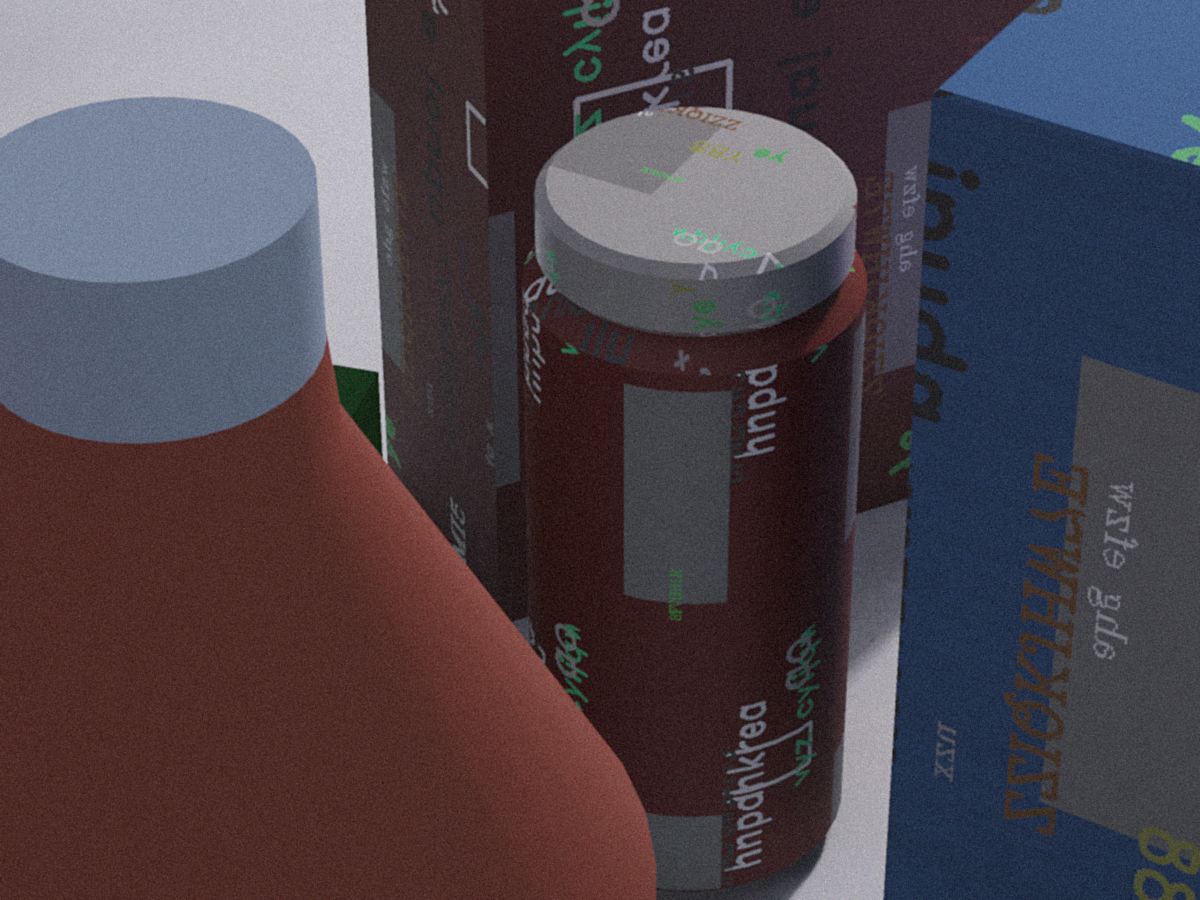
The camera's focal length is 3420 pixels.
how far between the point at <547, 656> and the jar located at <699, 472>
In cm, please. Just the number.
=> 6.4
Can you see whether the point at <527, 659> or the jar located at <699, 472> is farther from the camera?
=> jar located at <699, 472>
i need the depth for the point at <547, 656>
In cm, please. Just the number.
=> 64.7
Okay, how far behind the point at <1119, 82> does the point at <360, 10> sit? In cm, please. Just the number.
=> 43.0
Give an estimate of the distance between the point at <930, 171> and the point at <1119, 82>. In cm, please. Just the number.
=> 3.2
What's the camera's distance to the point at <1071, 521>? In cm, please. Just the number.
=> 55.9
Estimate depth: the point at <926, 762>. In cm, please. Just the number.
=> 60.6
